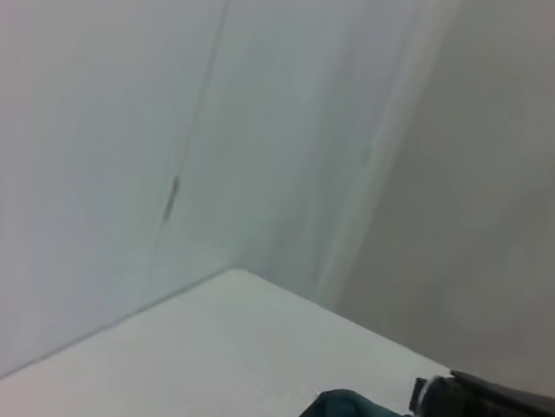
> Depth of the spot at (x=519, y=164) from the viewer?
1.38 metres
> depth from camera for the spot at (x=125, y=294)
0.62 metres
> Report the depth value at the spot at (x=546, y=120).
1.35 metres
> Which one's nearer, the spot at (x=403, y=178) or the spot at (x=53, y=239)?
the spot at (x=53, y=239)
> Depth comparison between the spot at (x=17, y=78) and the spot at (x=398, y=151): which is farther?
the spot at (x=398, y=151)
